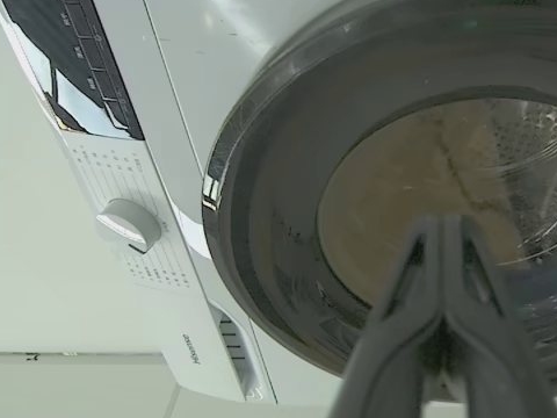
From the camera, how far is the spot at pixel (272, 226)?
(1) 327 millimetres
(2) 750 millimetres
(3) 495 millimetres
(3)
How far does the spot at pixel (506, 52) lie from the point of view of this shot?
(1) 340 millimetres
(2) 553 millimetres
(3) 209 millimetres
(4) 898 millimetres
(1)
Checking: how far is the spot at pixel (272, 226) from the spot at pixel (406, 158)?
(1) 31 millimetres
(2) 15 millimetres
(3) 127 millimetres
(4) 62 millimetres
(3)
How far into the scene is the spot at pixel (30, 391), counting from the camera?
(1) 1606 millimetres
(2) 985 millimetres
(1)
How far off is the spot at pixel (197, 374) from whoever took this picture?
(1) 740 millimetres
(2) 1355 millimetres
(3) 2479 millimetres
(1)
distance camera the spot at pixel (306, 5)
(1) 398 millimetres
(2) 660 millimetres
(1)
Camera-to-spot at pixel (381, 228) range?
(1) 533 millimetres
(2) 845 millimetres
(1)
